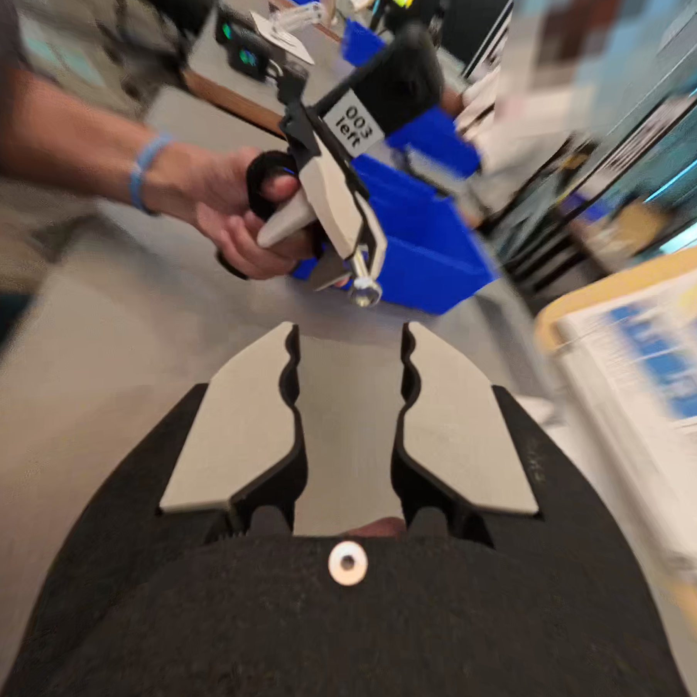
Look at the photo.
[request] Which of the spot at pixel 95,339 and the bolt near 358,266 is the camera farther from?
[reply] The spot at pixel 95,339
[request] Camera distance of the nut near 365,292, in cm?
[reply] 14.4 centimeters
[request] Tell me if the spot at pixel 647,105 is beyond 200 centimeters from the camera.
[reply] Yes
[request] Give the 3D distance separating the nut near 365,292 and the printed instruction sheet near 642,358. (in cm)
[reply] 32.9 centimeters
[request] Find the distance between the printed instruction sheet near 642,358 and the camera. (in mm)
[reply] 305 millimeters
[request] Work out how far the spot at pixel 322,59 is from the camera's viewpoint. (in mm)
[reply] 1063 millimeters
